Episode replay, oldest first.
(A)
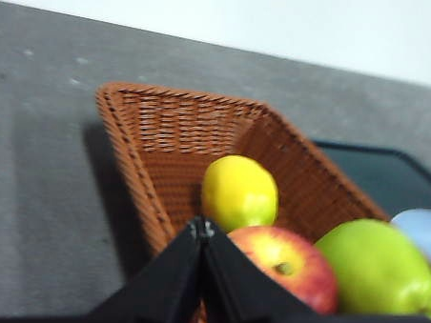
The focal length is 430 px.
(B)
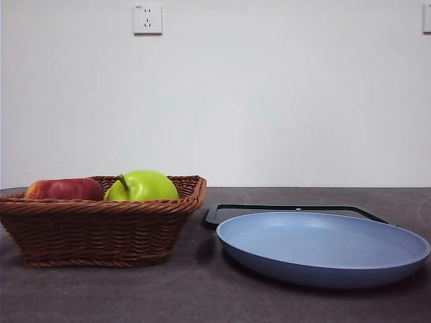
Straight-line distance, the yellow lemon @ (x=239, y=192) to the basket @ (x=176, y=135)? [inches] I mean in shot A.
5.4

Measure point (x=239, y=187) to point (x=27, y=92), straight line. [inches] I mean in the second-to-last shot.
10.4

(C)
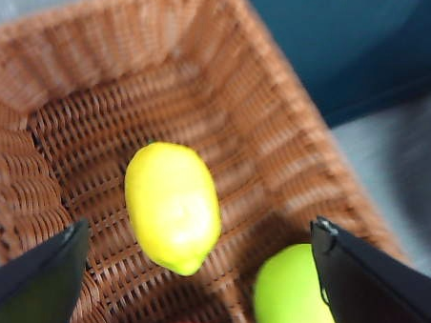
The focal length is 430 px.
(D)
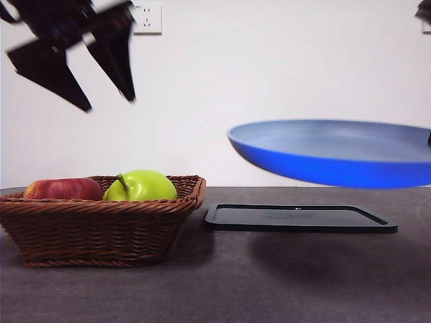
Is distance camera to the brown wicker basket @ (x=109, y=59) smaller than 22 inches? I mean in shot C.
yes

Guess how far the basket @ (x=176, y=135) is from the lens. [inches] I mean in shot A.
16.5

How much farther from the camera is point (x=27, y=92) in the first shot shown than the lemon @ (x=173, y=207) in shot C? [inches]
7.8

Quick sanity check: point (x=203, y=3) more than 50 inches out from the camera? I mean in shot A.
no

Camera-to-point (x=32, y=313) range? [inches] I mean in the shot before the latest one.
3.8

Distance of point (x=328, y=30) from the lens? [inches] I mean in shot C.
14.4

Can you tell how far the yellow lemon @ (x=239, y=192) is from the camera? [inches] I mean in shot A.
11.8

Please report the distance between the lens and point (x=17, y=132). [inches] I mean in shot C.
10.9

